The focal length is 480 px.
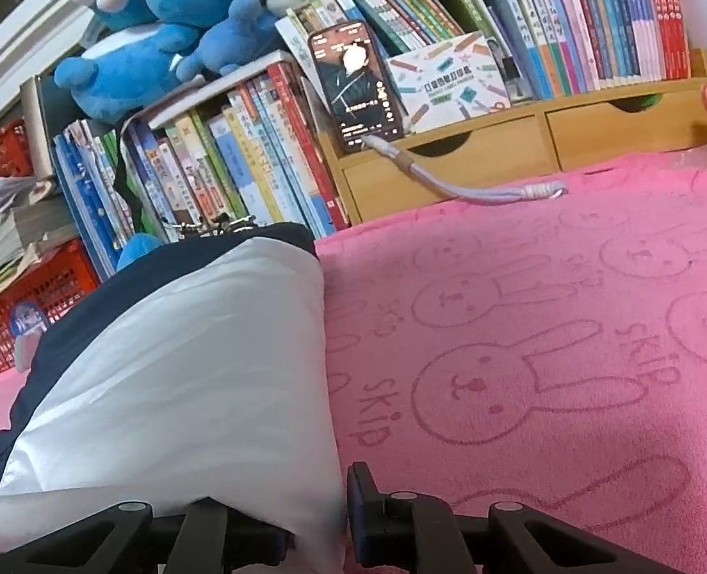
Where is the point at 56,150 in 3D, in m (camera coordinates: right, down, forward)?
(-0.399, -0.205, 0.551)

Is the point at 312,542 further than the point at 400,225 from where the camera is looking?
No

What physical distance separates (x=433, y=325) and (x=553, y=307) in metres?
0.071

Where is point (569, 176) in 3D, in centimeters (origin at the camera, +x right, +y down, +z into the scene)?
(22.4, -12.1, 45.7)

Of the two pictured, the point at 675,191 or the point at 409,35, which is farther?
the point at 409,35

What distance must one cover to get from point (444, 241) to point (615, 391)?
259 mm

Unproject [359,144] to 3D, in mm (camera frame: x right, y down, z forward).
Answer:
(8, -167, 547)

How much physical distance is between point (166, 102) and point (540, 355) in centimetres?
54.9

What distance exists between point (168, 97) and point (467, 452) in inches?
22.39

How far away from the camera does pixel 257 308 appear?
0.230 m

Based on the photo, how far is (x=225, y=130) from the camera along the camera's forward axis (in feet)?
1.911

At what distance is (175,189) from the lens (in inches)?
23.58

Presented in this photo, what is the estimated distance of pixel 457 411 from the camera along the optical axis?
0.653 feet

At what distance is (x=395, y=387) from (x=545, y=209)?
264 millimetres

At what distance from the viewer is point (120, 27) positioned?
1.790 feet

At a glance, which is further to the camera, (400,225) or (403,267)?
(400,225)

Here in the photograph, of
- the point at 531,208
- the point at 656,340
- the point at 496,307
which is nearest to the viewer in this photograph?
the point at 656,340

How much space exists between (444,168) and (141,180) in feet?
1.264

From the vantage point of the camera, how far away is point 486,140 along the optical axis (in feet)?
1.625

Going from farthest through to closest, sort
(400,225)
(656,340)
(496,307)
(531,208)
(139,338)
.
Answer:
1. (400,225)
2. (531,208)
3. (496,307)
4. (139,338)
5. (656,340)

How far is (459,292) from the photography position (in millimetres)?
310

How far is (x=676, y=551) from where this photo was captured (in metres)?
0.100

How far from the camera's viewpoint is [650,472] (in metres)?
0.130
